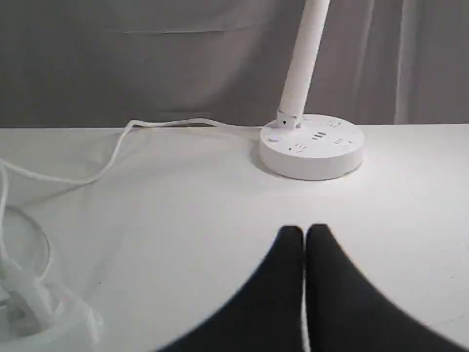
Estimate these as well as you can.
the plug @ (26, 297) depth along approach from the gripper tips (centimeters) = 15
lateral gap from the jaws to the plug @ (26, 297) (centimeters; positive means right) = -19
